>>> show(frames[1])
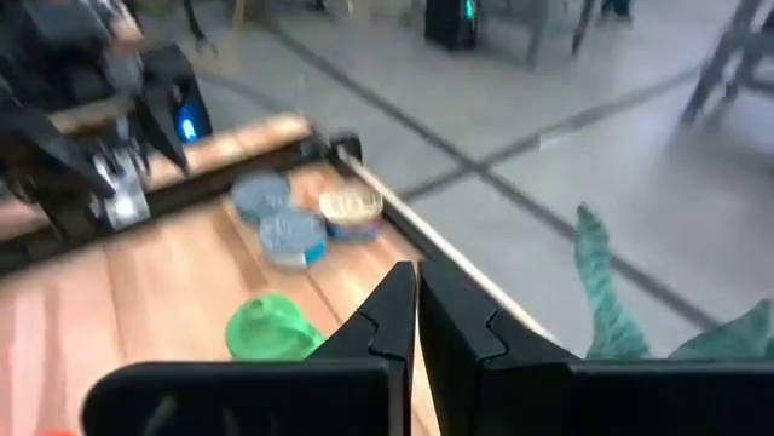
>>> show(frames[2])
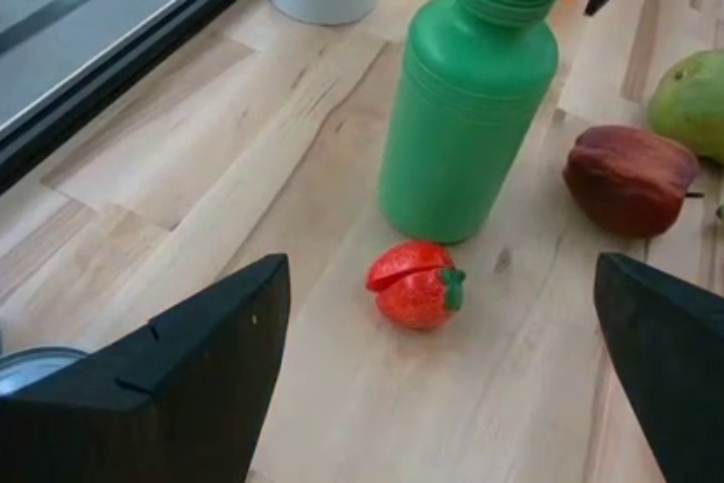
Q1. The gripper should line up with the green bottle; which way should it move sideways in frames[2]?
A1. right

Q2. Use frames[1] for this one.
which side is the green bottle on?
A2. left

